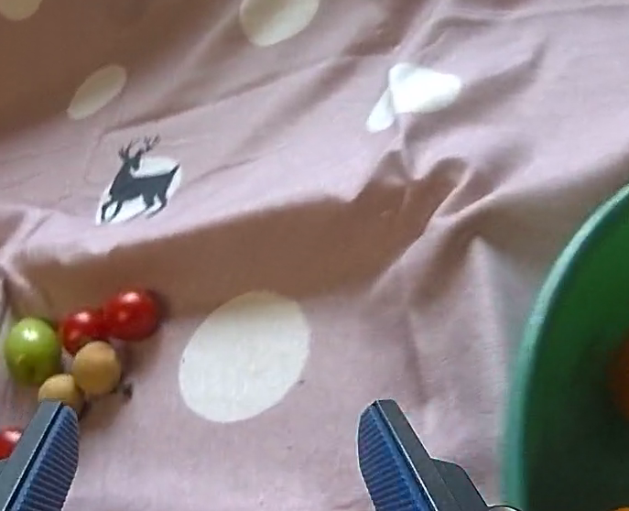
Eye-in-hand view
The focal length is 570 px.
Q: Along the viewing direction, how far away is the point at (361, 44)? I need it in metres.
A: 0.389 m
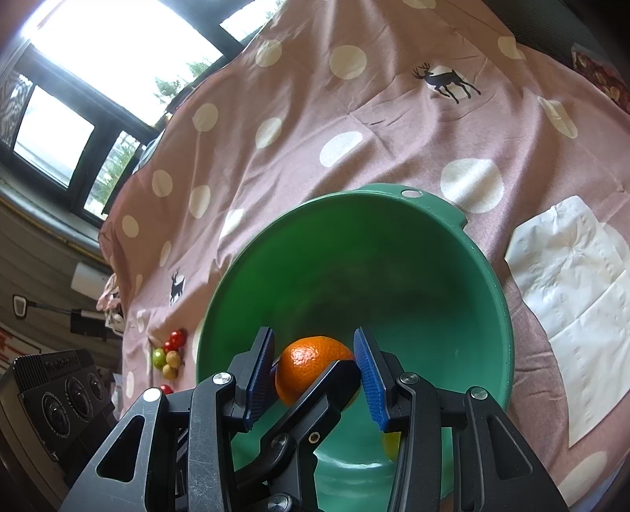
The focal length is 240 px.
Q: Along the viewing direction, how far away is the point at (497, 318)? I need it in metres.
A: 0.073 m
